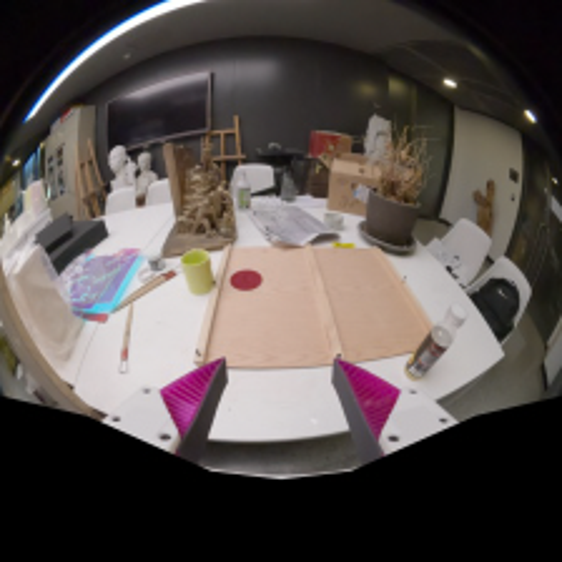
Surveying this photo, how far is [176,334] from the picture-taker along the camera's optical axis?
0.447 meters

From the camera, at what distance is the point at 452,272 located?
112.3 cm

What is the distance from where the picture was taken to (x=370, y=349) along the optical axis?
43.1 centimetres

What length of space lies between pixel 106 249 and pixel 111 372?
0.696 meters

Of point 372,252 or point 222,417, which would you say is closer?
point 222,417

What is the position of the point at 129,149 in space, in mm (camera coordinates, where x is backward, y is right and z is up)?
(-1827, -1922, 1638)

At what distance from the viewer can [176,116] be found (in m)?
1.761

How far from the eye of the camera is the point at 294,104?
1967 millimetres

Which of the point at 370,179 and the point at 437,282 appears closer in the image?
the point at 437,282

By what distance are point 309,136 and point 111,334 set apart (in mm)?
2735

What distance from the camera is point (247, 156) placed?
231.5 cm

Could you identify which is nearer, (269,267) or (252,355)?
(252,355)

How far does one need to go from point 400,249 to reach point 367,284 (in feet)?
0.846

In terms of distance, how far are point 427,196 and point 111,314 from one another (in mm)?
4370

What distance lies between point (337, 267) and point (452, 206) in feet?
13.178

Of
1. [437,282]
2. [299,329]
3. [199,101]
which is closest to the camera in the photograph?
[299,329]

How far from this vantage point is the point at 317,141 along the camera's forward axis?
1.895m

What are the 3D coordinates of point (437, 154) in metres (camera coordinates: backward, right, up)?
(-2.560, 2.714, 2.191)

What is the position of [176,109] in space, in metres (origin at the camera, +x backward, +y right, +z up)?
(-1.696, -1.225, 1.982)

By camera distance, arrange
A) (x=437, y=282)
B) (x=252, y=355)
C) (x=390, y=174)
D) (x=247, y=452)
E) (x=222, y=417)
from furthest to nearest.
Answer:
(x=247, y=452) > (x=390, y=174) > (x=437, y=282) > (x=252, y=355) > (x=222, y=417)

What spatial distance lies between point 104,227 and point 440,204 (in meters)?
4.773

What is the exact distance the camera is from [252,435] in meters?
0.290

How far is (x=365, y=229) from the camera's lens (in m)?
0.858
